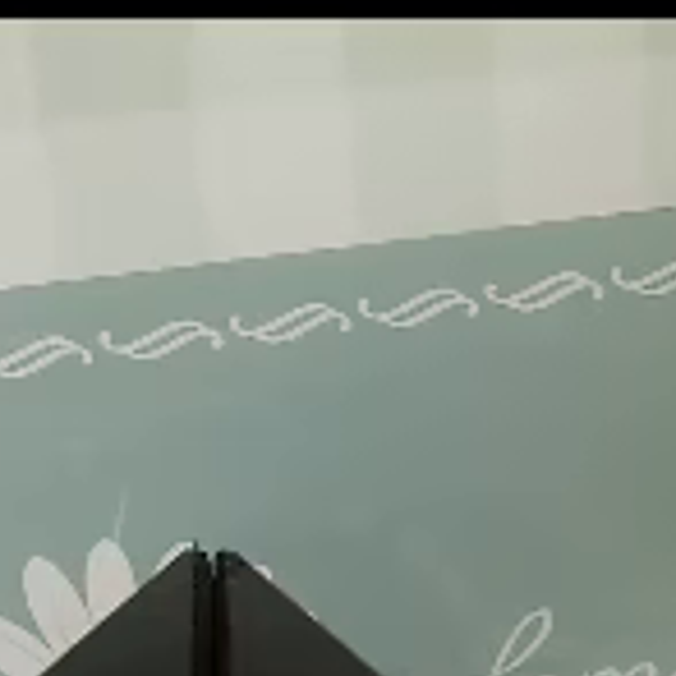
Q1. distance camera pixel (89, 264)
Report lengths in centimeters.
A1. 28.3

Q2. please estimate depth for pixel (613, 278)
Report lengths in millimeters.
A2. 308

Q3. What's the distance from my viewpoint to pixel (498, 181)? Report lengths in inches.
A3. 11.8

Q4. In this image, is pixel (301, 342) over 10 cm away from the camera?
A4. yep

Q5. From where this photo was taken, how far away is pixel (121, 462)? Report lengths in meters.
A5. 0.291

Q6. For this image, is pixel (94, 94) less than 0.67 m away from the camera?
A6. yep

